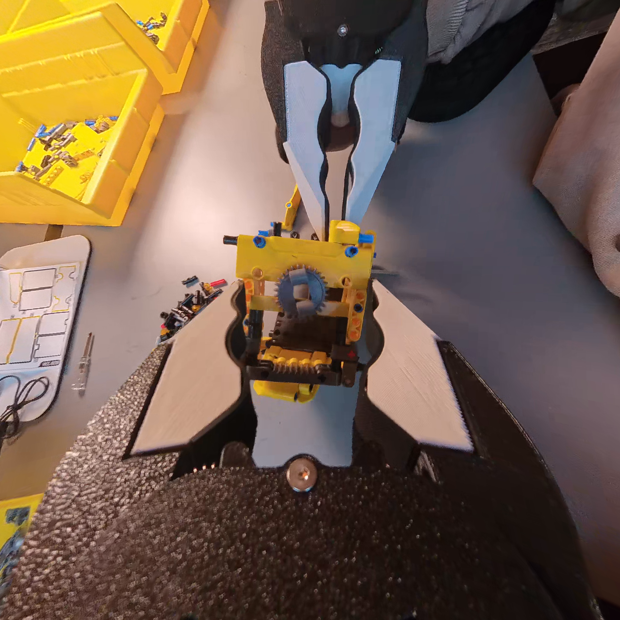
(1) From this vantage point, how far off is pixel (56, 34), in millimeters? Tell me briefly.
Solution: Seen from the camera, pixel (56, 34) lies at a depth of 307 mm.
(2) Distance from pixel (619, 568) to pixel (56, 34), in millimeters? Tell me briefly.
Solution: Pixel (619, 568) lies at a distance from pixel (56, 34) of about 690 mm.
(3) Estimate the camera's range to pixel (523, 50). In millimeters, please. Tell me briefly.
Solution: The distance from the camera to pixel (523, 50) is 250 mm.
(4) Compared with pixel (75, 557), is pixel (398, 343) closer to the camera?
Solution: no
(5) Depth reading at pixel (619, 568), in millimeters? Tell me briefly.
Solution: The distance from the camera to pixel (619, 568) is 150 mm.
(6) Given 600 mm, is pixel (80, 202) nearer the camera than that?
Solution: yes
(7) So how far away from us is pixel (27, 106) in this picture, in millimeters? Tell me briefly.
Solution: The camera is separated from pixel (27, 106) by 408 mm.
(8) How far apart, point to point, are pixel (27, 106) and pixel (398, 343), in millimeters? Tell me briefly.
Solution: In the real scene, pixel (27, 106) and pixel (398, 343) are separated by 659 mm, point to point.
